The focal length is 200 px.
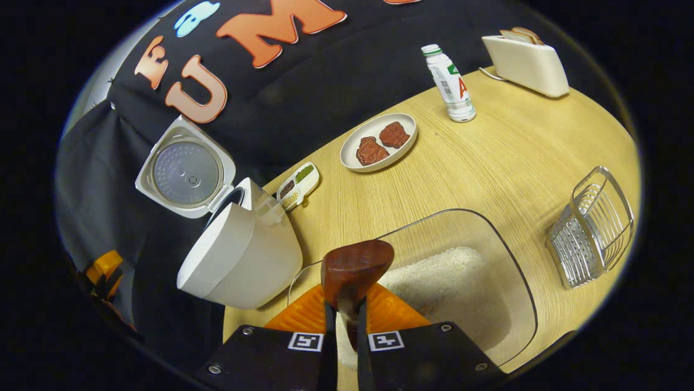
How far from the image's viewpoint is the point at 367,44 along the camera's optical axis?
438 millimetres

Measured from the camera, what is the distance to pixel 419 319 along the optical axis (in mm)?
83

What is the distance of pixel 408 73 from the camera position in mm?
517

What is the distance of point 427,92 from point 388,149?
0.307 metres

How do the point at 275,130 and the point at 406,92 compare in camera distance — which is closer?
the point at 406,92

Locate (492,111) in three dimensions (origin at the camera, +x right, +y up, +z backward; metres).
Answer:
(0.320, 0.206, -0.309)

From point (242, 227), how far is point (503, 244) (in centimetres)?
32.9

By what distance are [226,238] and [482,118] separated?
0.519 metres

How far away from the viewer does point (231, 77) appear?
1.576ft

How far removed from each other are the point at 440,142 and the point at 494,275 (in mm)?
300

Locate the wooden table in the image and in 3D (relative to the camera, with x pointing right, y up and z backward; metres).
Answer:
(503, 152), at (0.262, 0.081, -0.248)

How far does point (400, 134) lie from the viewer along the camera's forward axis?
424 mm

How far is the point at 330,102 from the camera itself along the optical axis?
0.610 m

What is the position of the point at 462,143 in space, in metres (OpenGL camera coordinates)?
(0.219, 0.110, -0.319)

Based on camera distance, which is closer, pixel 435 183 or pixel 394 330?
pixel 394 330

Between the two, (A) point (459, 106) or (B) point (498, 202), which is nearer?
(B) point (498, 202)

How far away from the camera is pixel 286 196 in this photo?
1.893 feet

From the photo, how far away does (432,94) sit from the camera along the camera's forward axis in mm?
496

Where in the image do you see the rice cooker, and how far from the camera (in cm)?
(243,251), 23.4 cm
